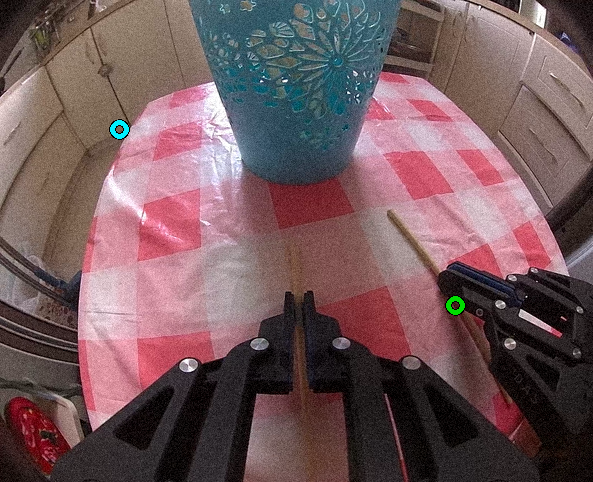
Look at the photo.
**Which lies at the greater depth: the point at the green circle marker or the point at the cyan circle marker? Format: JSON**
{"answer": "point at the cyan circle marker"}

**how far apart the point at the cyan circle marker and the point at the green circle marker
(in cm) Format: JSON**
{"answer_cm": 144.6}

